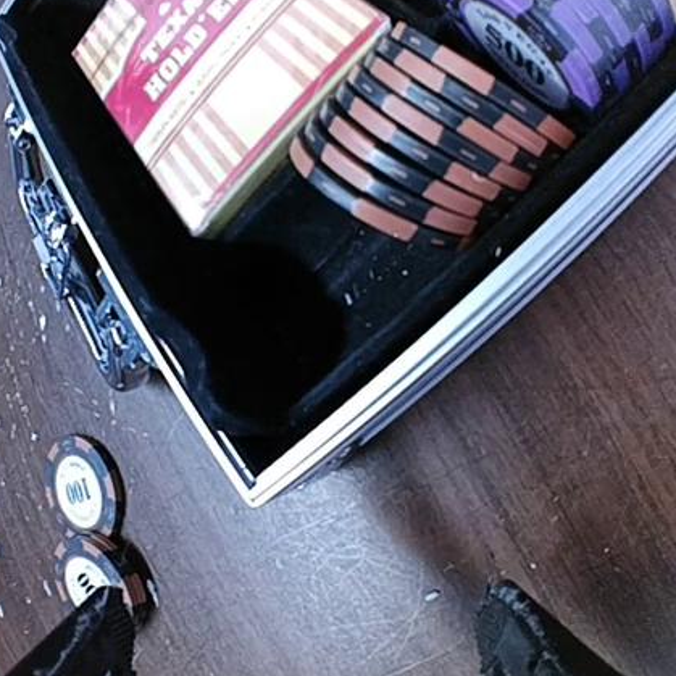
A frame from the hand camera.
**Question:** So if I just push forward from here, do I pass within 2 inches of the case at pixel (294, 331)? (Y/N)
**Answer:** Y.

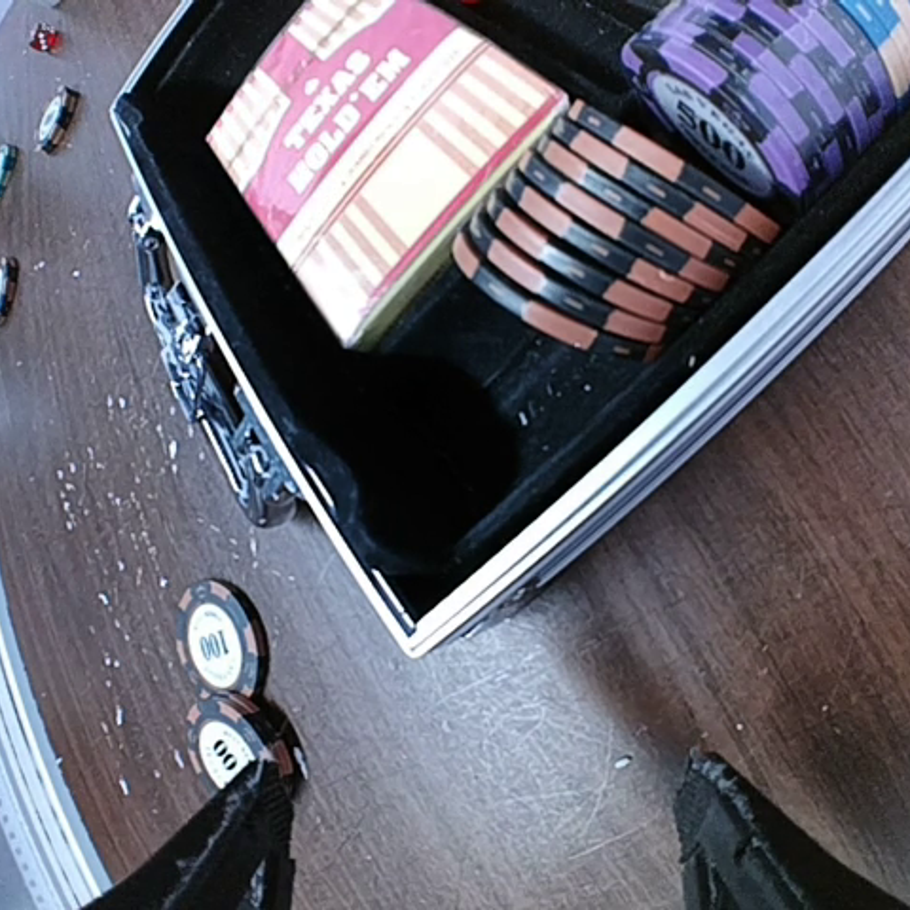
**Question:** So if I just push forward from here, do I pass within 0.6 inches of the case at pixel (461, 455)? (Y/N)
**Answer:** N.

